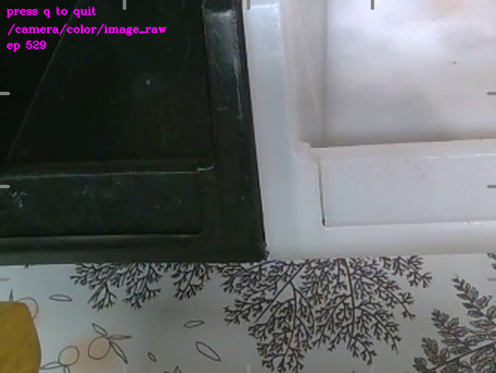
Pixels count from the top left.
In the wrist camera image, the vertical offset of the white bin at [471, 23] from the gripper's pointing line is 1 millimetre up.
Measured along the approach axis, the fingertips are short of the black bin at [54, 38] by 178 millimetres.
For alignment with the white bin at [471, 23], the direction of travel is right.
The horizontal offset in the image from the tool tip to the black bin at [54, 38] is 118 millimetres left.
